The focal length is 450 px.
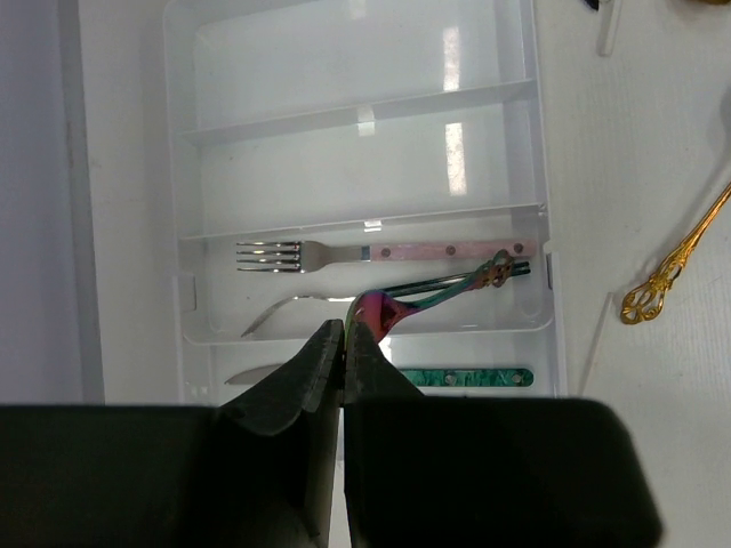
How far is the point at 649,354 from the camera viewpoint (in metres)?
0.300

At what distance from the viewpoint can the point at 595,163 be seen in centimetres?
30.6

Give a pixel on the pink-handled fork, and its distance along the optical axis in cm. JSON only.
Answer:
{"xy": [377, 250], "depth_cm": 32.7}

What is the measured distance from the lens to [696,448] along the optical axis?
0.969 ft

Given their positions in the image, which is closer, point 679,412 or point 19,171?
point 679,412

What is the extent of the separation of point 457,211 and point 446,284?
0.052 m

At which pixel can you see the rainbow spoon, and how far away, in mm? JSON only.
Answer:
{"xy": [441, 296], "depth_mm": 298}

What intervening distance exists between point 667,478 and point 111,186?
48.9cm

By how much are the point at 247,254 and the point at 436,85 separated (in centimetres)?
18.9

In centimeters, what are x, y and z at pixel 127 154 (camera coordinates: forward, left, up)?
(38.6, 20.4, 11.0)

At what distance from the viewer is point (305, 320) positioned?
0.346m

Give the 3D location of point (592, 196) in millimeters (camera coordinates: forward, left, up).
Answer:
(306, -160, 58)

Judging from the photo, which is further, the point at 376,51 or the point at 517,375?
the point at 376,51

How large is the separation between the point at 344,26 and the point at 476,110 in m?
0.122

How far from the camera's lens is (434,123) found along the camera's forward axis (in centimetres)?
32.7

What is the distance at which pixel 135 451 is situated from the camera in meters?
0.032

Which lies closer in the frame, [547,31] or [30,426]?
[30,426]

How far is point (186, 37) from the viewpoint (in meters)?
0.369

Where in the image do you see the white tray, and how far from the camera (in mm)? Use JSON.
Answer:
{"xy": [521, 139], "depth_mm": 313}

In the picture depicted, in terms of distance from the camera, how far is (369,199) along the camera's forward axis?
1.107ft
